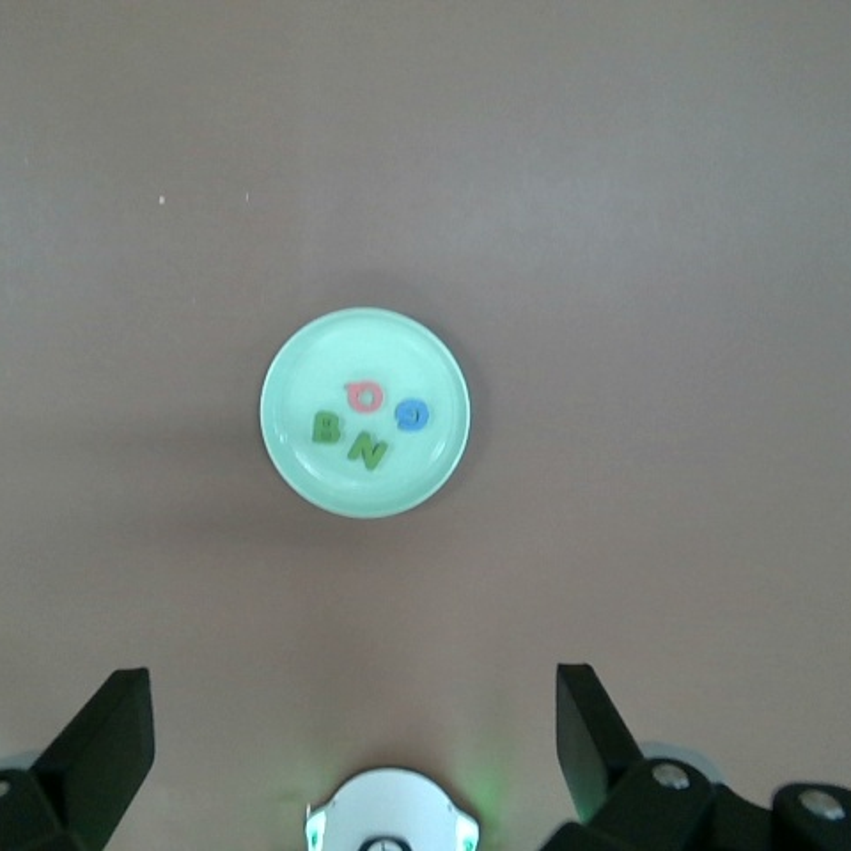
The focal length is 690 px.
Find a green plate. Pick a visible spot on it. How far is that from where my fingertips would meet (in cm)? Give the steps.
Where the fingertips would meet: pixel (354, 678), depth ~ 16.4 cm
Green plate: pixel (366, 399), depth ~ 66.6 cm
Ahead = object depth - fingertip depth = 66.6 - 16.4 = 50.2 cm
Right of the fingertips ~ -2.2 cm
Down from the fingertips ~ -8.7 cm
Total distance = sqrt(ahead**2 + right**2 + down**2) = sqrt(50.2**2 + (-2.2)**2 + (-8.7)**2) = 51.0 cm
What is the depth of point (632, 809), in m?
0.097
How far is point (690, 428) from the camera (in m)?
0.659
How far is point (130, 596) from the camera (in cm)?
72.1
